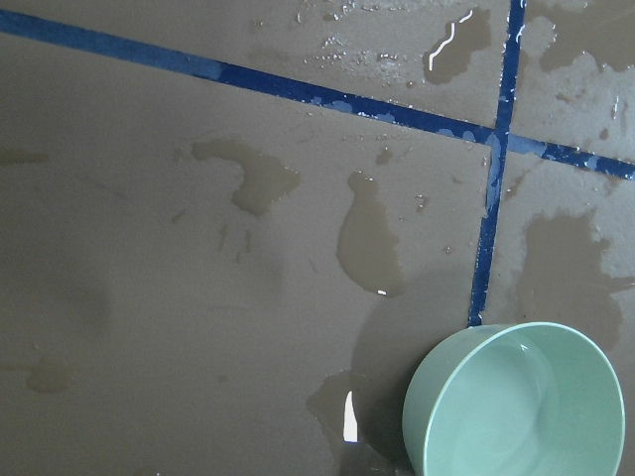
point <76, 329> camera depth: 207 mm
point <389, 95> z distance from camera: 245 mm
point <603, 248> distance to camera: 290 mm
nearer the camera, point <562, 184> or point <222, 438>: Point <222, 438>
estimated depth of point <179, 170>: 216 mm
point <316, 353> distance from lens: 239 mm
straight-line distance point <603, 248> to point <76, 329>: 302 mm
